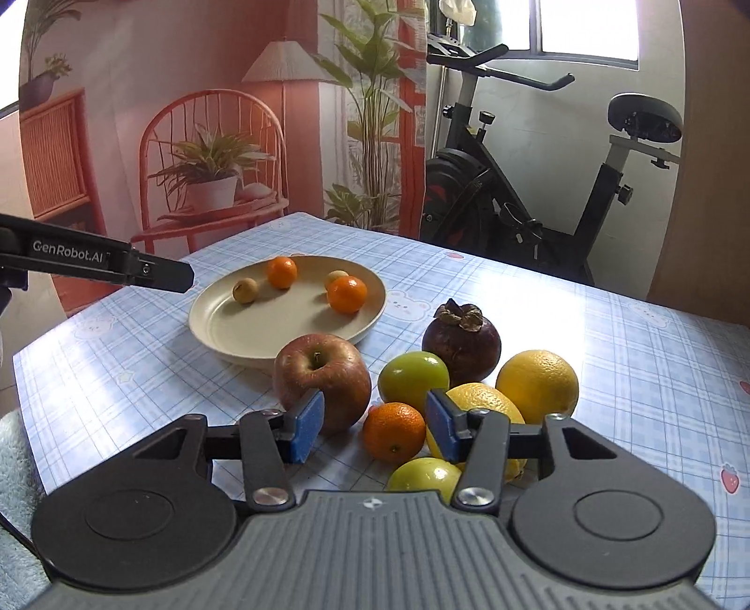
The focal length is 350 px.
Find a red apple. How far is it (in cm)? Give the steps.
Pixel: (326, 363)
Opposite edges: (280, 350), (366, 408)
Size in pixels = sqrt((366 - 280)**2 + (408 - 350)**2) = 104 px
Actual size ~ 6.5 cm
Depth = focal length * actual size / size in pixels = 350 * 6.5 / 104 = 21.9 cm
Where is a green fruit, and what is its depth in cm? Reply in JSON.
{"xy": [410, 376], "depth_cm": 22.1}
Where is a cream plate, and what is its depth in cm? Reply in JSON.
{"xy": [248, 335], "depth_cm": 31.9}
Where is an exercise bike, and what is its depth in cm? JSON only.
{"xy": [472, 212], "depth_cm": 115.0}
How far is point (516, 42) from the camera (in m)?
1.103
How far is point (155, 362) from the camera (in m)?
0.285
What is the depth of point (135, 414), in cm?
22.9
